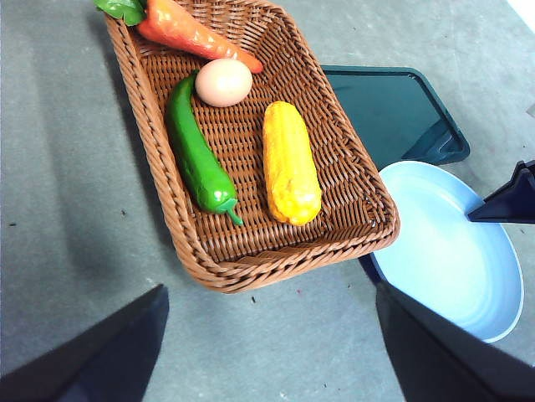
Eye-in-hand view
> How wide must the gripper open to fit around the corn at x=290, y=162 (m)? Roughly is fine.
0.04 m.
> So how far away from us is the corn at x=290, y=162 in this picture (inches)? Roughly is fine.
13 in.
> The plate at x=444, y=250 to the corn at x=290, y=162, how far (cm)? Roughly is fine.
22 cm.
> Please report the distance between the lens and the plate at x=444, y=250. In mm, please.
427 mm.
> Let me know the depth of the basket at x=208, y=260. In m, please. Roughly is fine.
0.24 m.
